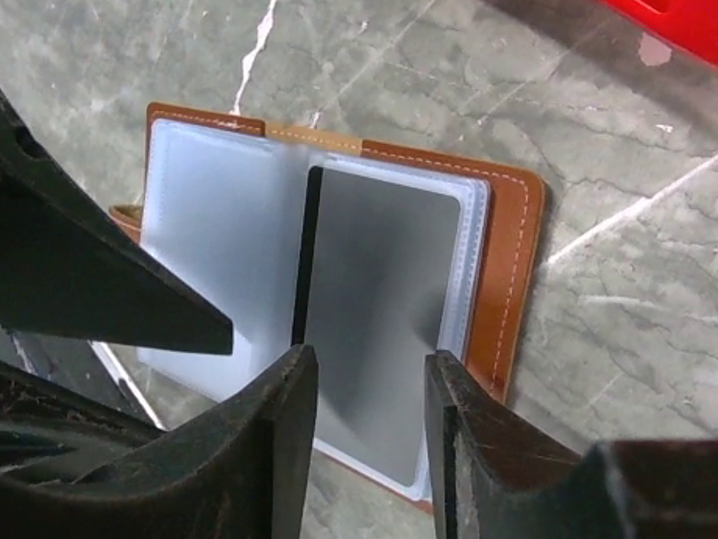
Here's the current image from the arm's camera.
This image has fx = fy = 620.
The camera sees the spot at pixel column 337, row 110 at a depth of 7.6 inches.
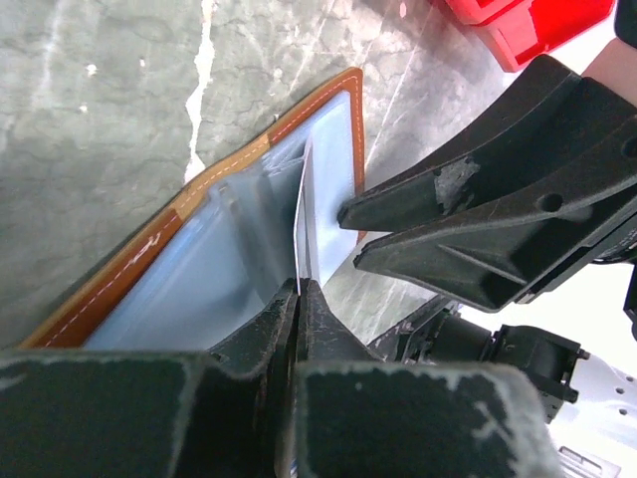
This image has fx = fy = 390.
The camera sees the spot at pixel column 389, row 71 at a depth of 8.0 inches.
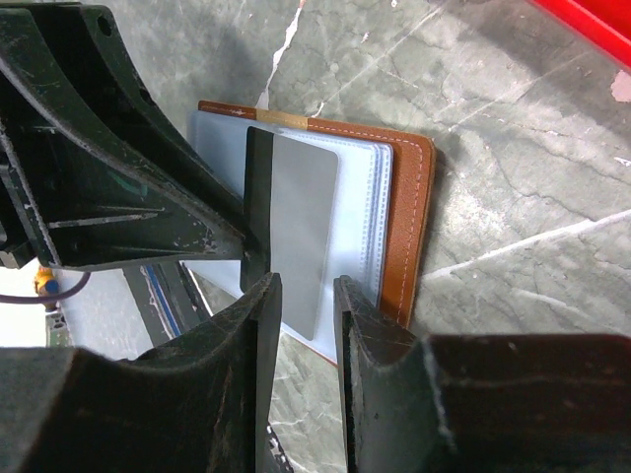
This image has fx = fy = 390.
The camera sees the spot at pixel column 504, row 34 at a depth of 4.2 inches.
